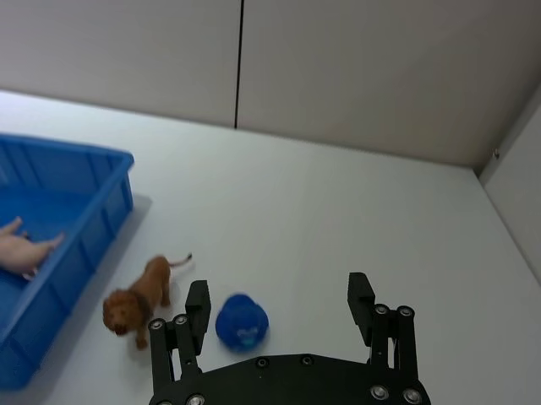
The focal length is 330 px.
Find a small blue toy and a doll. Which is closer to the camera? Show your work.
Small blue toy: pixel (242, 320), depth ≈ 27.4 cm
Doll: pixel (21, 251), depth ≈ 30.6 cm
Depths: 27.4 < 30.6
Answer: small blue toy
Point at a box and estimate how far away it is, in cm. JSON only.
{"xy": [84, 153], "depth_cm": 36.9}
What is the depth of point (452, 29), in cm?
44.5
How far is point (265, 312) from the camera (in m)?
0.298
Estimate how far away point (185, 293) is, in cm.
33.0
